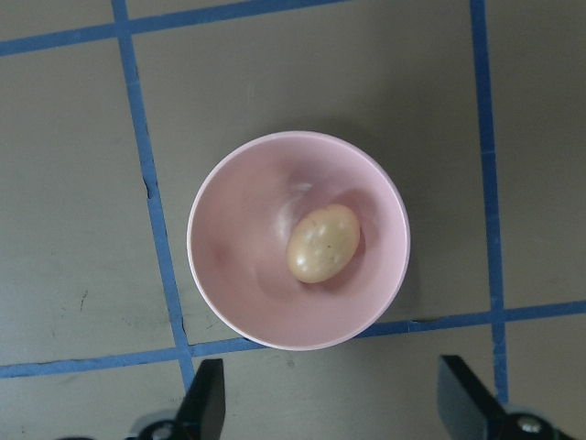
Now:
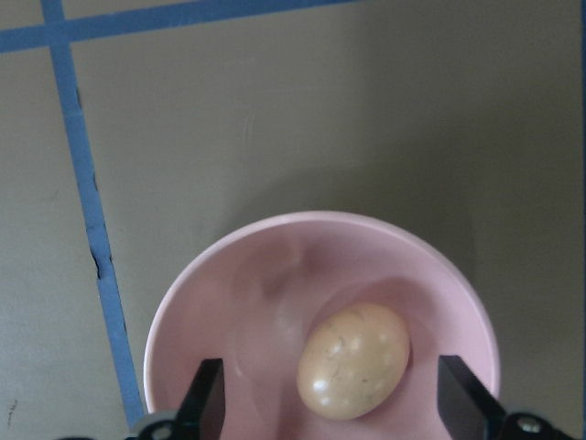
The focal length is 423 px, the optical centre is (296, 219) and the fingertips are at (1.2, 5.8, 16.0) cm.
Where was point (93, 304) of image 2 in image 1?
[144, 217]
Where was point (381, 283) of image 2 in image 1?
[343, 194]
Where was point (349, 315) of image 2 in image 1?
[320, 209]
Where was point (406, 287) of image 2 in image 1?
[358, 195]
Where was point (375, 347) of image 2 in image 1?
[336, 231]
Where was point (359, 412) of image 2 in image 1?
[326, 275]
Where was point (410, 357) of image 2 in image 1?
[362, 243]
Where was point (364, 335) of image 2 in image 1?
[329, 222]
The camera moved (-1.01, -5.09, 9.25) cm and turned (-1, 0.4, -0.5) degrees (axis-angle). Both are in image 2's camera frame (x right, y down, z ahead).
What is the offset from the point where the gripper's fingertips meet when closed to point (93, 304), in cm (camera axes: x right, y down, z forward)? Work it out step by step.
In image 1: (144, 217)
Lens distortion: small
Corrected for the turn = (144, 217) rotated by (1, -0.4, 0.5) degrees = (141, 208)
Shift in y = 208 - 304 = -96 px
Pixels from centre = 208 - 219 = -11 px
Depth = (focal length * move down - pixels from centre * move ahead) / shift = (423 * (-5.09) - (-11) * 9.25) / (-96) = (-2153.07 - (-101.75)) / (-96) = -2051.32 / (-96) = 21.4 cm
Right of the camera = (x - centre x) * depth / focal length = (93 - 296) * 21.4 / 423 = -10.3 cm
Down from the camera = (y - centre y) * depth / focal length = (304 - 219) * 21.4 / 423 = 4.3 cm
From the fingertips = (right, down, depth) - fingertips = (-10.3, 4.3, 21.4) - (1.2, 5.8, 16.0) = (-11.5, -1.5, 5.4) cm
Would closing now pinch that exact spot? no
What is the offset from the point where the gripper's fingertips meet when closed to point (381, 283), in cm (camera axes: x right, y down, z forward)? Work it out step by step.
In image 1: (343, 194)
Lens distortion: small
Corrected for the turn = (343, 194) rotated by (1, -0.4, 0.5) degrees = (340, 187)
Shift in y = 187 - 283 = -96 px
Pixels from centre = 187 - 219 = -32 px
Depth = (focal length * move down - pixels from centre * move ahead) / shift = (423 * (-5.09) - (-32) * 9.25) / (-96) = (-2153.07 - (-296)) / (-96) = -1857.07 / (-96) = 19.3 cm
Right of the camera = (x - centre x) * depth / focal length = (381 - 296) * 19.3 / 423 = 3.9 cm
Down from the camera = (y - centre y) * depth / focal length = (283 - 219) * 19.3 / 423 = 2.9 cm
From the fingertips = (right, down, depth) - fingertips = (3.9, 2.9, 19.3) - (1.2, 5.8, 16.0) = (2.7, -2.9, 3.3) cm
Would closing now pinch that exact spot? no
